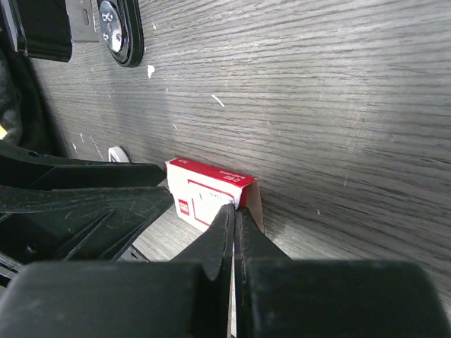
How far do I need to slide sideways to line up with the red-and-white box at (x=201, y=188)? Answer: 0.018 m to the left
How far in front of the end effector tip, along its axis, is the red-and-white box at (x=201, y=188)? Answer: Approximately 0.017 m
